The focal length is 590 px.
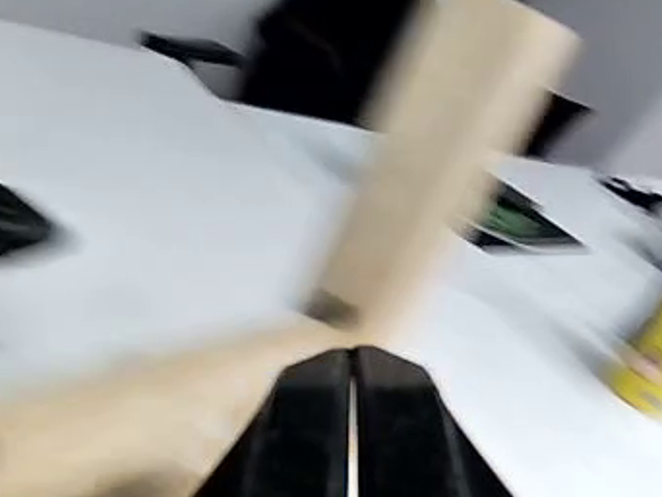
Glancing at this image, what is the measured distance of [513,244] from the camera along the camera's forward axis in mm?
772

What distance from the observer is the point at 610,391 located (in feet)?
1.690

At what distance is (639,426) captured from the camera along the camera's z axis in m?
0.477

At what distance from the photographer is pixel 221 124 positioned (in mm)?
727

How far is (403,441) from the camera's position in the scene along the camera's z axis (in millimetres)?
68
